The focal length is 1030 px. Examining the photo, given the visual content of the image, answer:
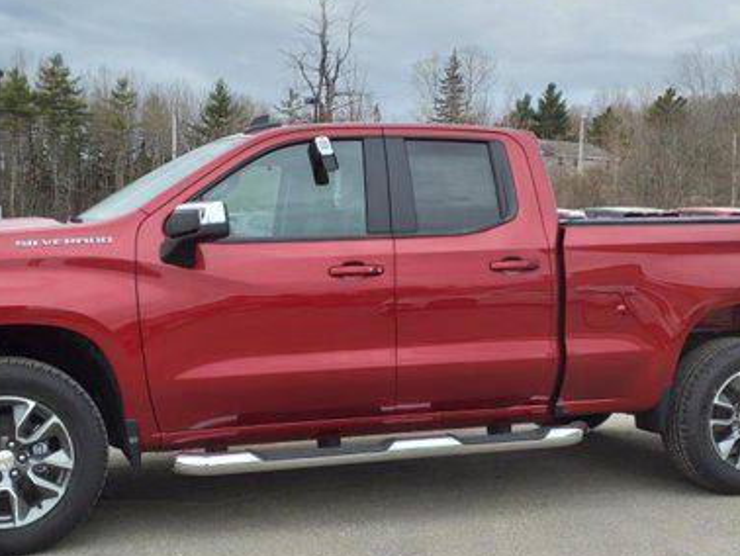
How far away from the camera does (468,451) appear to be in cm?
505

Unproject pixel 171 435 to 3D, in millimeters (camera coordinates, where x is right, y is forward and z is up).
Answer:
(-920, 4708, -730)

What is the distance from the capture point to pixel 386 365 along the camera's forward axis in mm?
4899

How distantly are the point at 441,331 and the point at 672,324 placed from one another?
1.31 m

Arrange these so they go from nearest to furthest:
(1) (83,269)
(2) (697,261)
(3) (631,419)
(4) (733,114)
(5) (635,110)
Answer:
(1) (83,269) < (2) (697,261) < (3) (631,419) < (4) (733,114) < (5) (635,110)

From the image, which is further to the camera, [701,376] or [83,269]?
[701,376]

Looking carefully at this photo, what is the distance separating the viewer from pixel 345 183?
5065 millimetres

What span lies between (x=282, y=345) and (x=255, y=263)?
0.40 m

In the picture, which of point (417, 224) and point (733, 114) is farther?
point (733, 114)

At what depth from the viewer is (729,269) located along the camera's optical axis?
18.1 feet

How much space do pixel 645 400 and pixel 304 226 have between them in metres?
2.07

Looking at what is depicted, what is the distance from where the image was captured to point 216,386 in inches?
184

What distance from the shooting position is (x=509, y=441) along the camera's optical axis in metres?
5.08

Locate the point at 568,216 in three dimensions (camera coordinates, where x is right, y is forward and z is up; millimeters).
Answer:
(1059, 5517, 328)

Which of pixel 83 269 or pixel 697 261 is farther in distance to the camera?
pixel 697 261

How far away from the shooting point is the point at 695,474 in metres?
5.53

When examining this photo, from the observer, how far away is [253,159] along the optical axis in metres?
4.95

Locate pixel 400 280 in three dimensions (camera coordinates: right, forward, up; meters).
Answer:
(0.14, 4.90, -0.01)

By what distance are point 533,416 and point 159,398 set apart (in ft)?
6.36

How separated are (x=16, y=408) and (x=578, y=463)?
11.4 ft

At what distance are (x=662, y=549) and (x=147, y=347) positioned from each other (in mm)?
2513

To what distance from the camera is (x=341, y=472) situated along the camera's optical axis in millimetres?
6039

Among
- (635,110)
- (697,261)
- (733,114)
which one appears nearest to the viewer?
(697,261)
